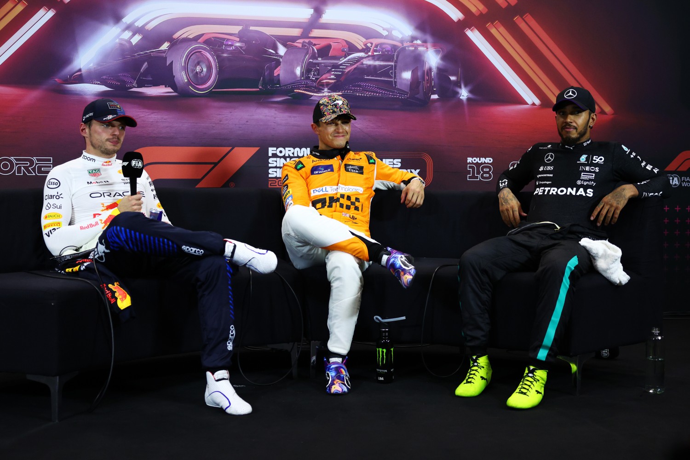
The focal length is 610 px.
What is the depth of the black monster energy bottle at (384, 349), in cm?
262.9
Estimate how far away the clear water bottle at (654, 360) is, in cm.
251.4
